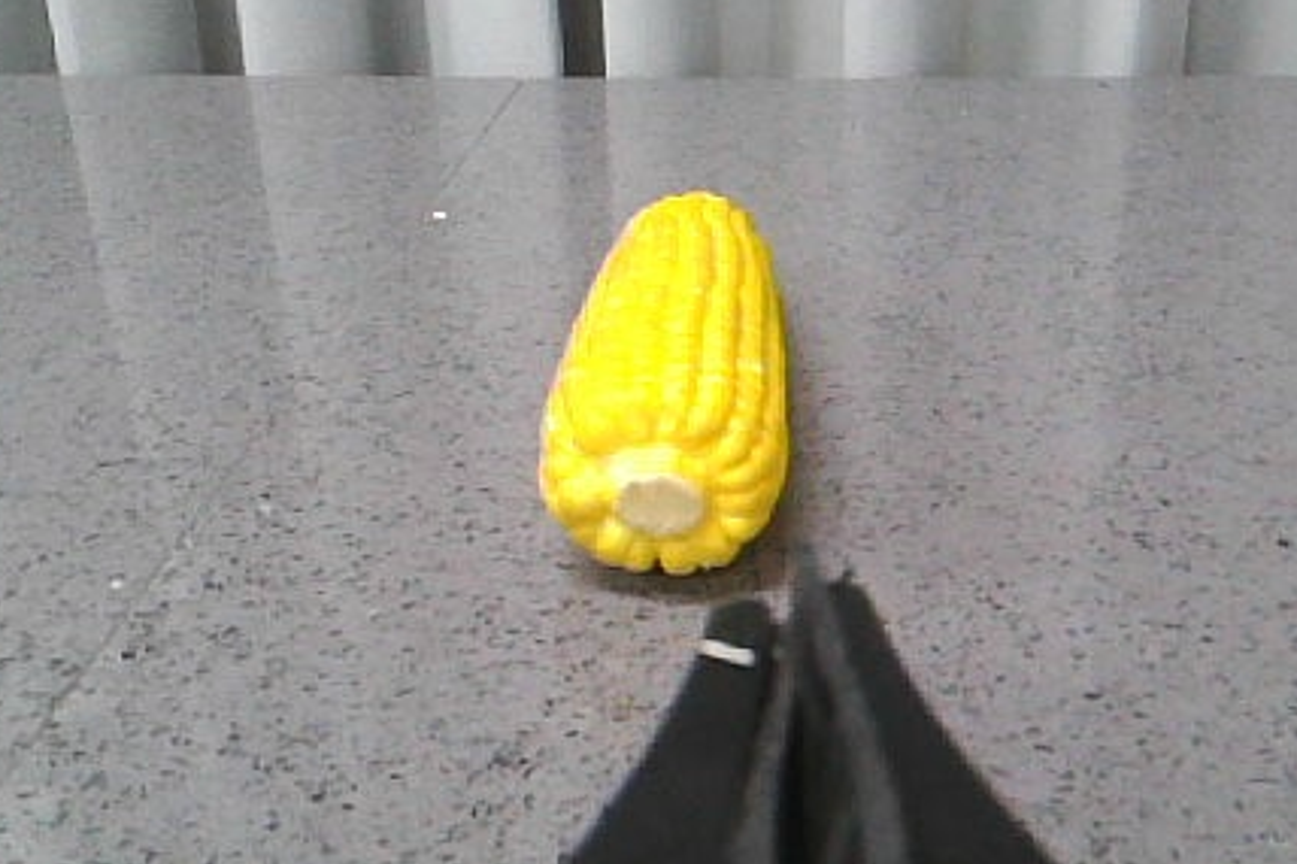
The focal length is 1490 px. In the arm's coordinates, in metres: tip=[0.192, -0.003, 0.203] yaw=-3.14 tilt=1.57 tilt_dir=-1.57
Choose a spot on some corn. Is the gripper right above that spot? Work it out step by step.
Corn: at (662, 471)
Spot straight below the gripper: below the image
Error right in the image ≈ -0.029 m
Error up in the image ≈ 0.157 m
Image right, in the arm's axes = (cos(yaw), sin(yaw)) = (cos(-3.14), sin(-3.14)) = (-1.000, -0.002)
Image up, in the arm's axes = (-sin(yaw), cos(yaw)) = (0.002, -1.000)
Move = error right × image right + error up × image up = -0.029 × (-1.000, -0.002) + 0.157 × (0.002, -1.000) = (0.029, -0.157) m
New position = tip + move = (0.192, -0.003) + (0.029, -0.157) = (0.221, -0.160) m
Distance to move = √(0.029² + (-0.157)²) = 0.160 m
Lined up (within 0.02 m)? 0.160 ≥ 0.02, so no
